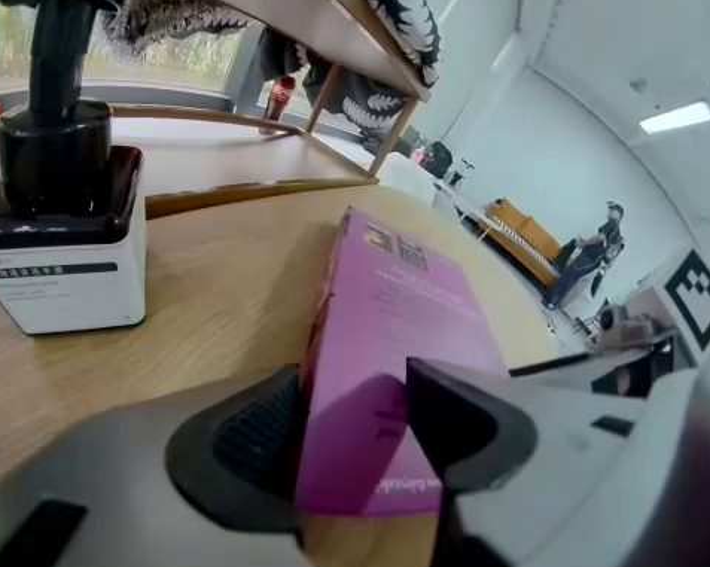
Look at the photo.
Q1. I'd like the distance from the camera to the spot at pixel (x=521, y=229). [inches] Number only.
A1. 114.3

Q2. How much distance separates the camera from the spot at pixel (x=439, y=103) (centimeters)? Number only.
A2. 149.1

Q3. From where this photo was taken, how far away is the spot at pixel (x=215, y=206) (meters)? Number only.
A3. 0.177

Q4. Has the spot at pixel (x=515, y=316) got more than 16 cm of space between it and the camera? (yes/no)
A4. yes

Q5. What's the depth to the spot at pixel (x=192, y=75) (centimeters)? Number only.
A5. 42.7

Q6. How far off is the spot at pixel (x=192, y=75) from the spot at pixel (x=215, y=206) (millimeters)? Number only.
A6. 740

